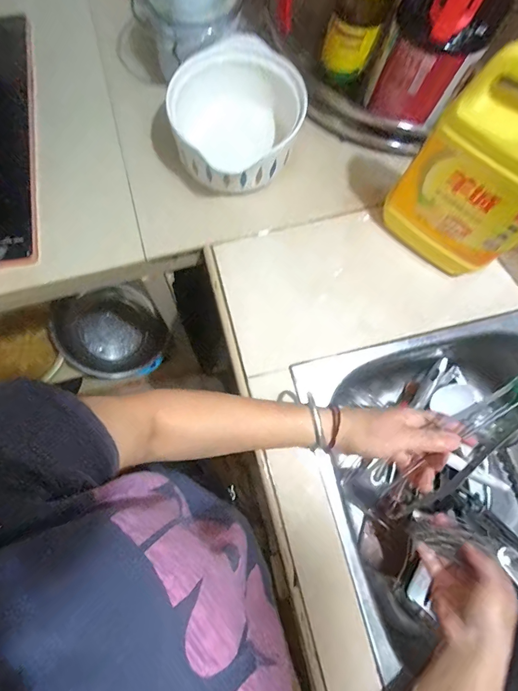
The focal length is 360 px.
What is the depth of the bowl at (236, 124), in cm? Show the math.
Edge pixels: (235, 33), (234, 195)
Actual size ≈ 21.8 cm
Apparent size = √((235 − 234)² + (195 − 33)²) = 162 px
Depth = focal length × actual size ÷ apparent size = 360 × 21.8 ÷ 162 = 48.4 cm
